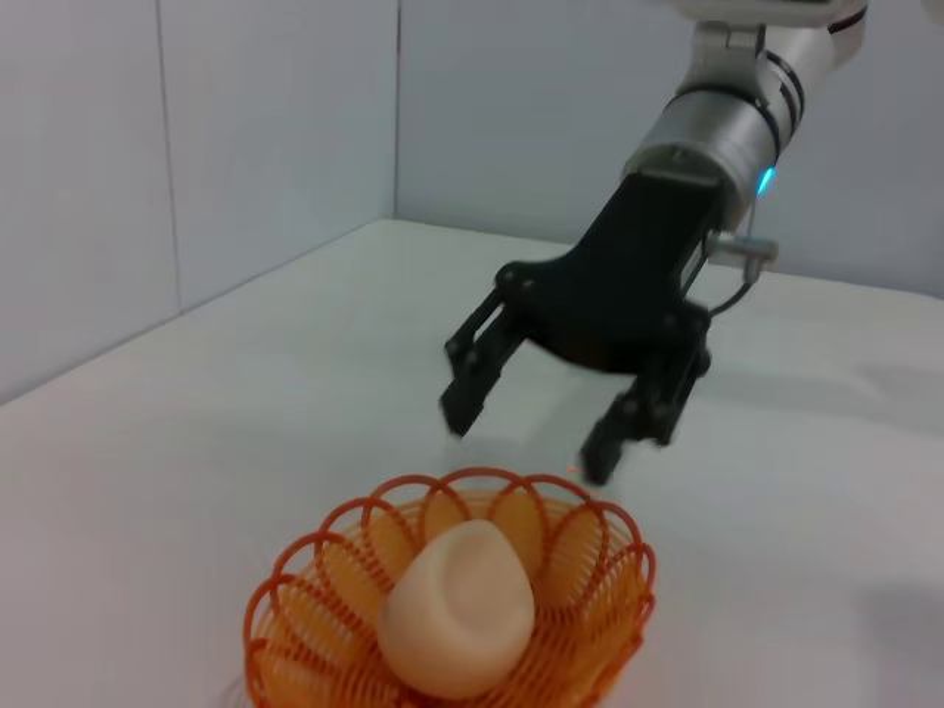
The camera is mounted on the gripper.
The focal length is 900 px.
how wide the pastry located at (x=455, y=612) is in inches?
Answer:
2.5 inches
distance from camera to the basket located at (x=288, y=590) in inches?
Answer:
13.2 inches
